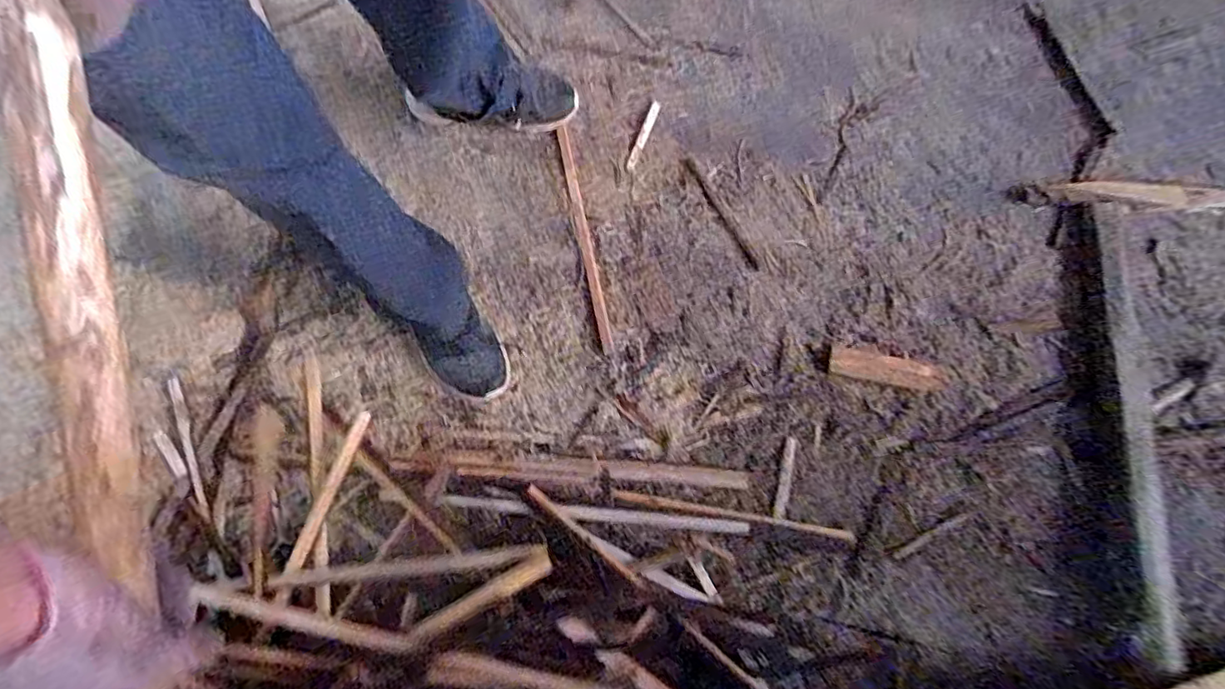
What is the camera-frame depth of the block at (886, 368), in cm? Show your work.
Edge pixels: (829, 356), (945, 380)
True size across the view: about 16.9 cm
Size in the image = sqrt((945 - 829)^2 + (380 - 356)^2) = 118 px
Focal length: about 600 px
Distance = focal length * true size / size in the image = 600 * 16.9 / 118 = 85.9 cm
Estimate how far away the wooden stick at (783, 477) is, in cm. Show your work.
Edge pixels: (792, 436), (778, 517)
True size across the view: about 11.5 cm
Size in the image = sqrt((792 - 778)^2 + (517 - 436)^2) = 82 px
Distance = focal length * true size / size in the image = 600 * 11.5 / 82 = 84.1 cm
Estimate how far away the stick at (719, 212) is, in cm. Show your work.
Edge pixels: (685, 157), (759, 270)
True size across the view: about 21.3 cm
Size in the image = sqrt((759 - 685)^2 + (270 - 157)^2) = 135 px
Distance = focal length * true size / size in the image = 600 * 21.3 / 135 = 94.7 cm
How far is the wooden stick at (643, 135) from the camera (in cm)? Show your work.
Edge pixels: (658, 100), (627, 171)
True size across the view: about 12.6 cm
Size in the image = sqrt((658 - 627)^2 + (171 - 100)^2) = 77 px
Distance = focal length * true size / size in the image = 600 * 12.6 / 77 = 98.2 cm
